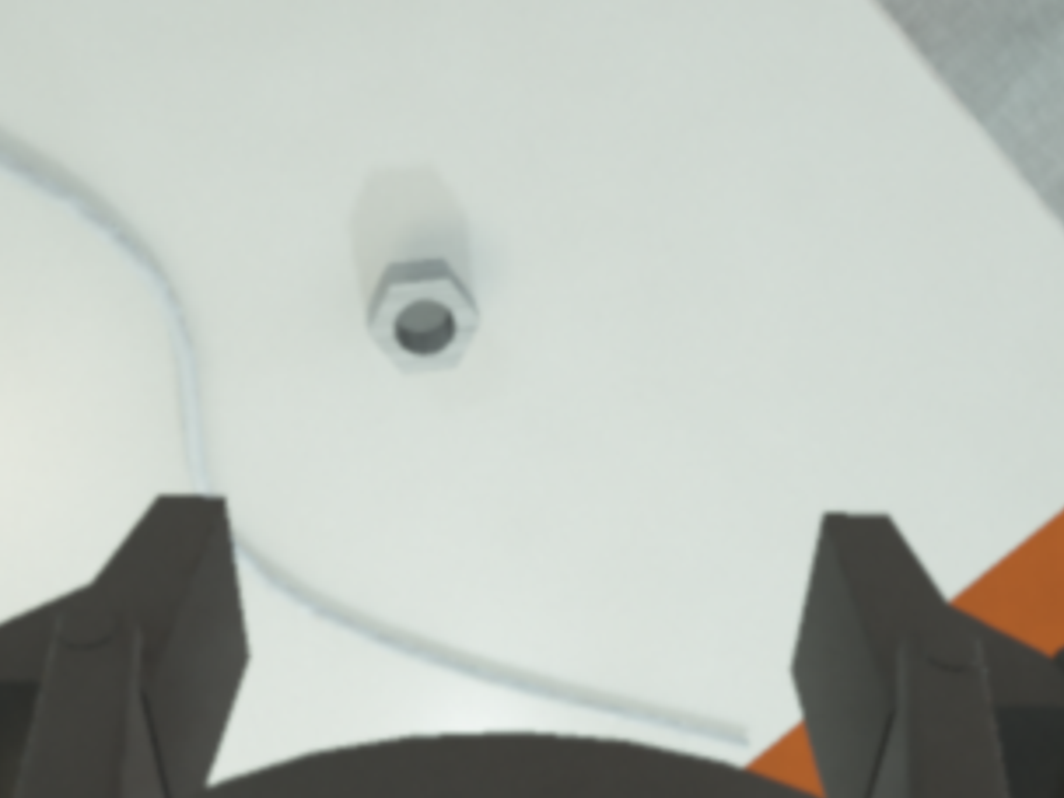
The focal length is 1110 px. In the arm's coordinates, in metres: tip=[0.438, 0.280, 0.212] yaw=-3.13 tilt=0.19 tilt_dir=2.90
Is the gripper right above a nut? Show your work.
Nut: pixel (435, 341)
Spot straight below the gripper: (398, 106)
Gap right in the picture ≈ 0.006 m
Gap up in the picture ≈ -0.060 m
Picture right, in the arm's axes = (cos(yaw), sin(yaw)) = (cos(-3.13), sin(-3.13)) = (-1.000, -0.012)
Picture up, in the arm's axes = (-sin(yaw), cos(yaw)) = (0.012, -1.000)
Move = gap right · picture right + gap up · picture up = 0.006 · (-1.000, -0.012) + (-0.060) · (0.012, -1.000) = (-0.007, 0.060) m
New position = tip + move = (0.438, 0.280) + (-0.007, 0.060) = (0.431, 0.340) m
Distance to move = √((-0.007)² + 0.060²) = 0.060 m
Lined up (within 0.02 m)? 0.060 ≥ 0.02, so no
